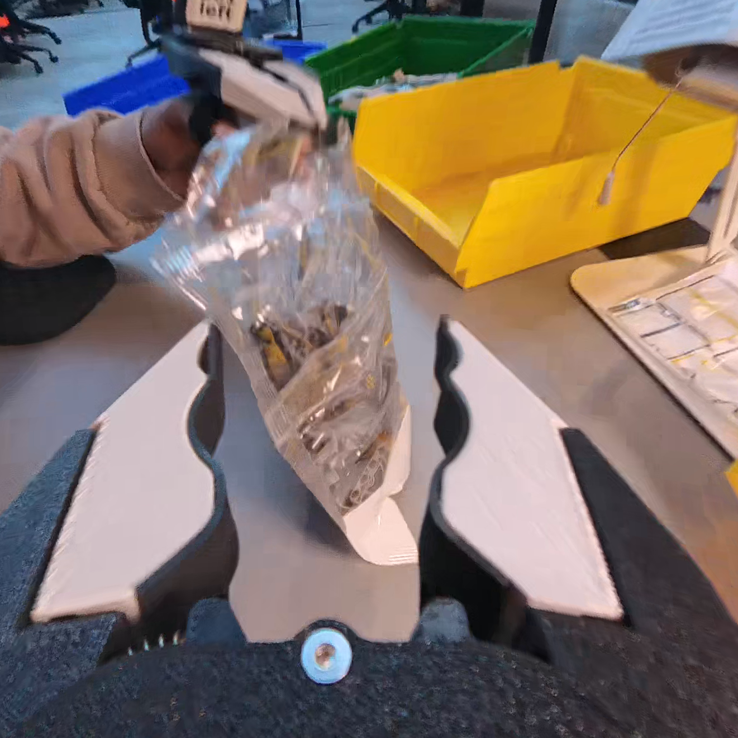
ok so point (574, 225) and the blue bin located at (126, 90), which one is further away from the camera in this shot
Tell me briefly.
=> The more distant is the blue bin located at (126, 90).
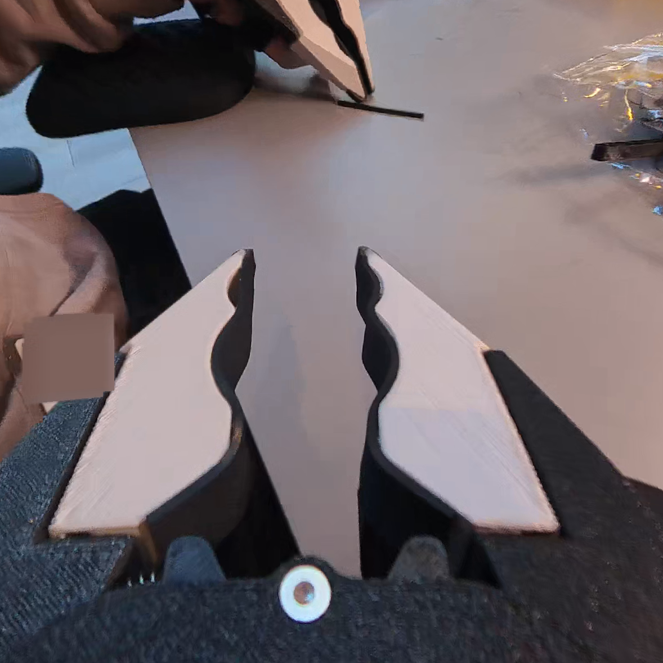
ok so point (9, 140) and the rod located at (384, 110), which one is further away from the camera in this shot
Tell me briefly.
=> The more distant is point (9, 140).
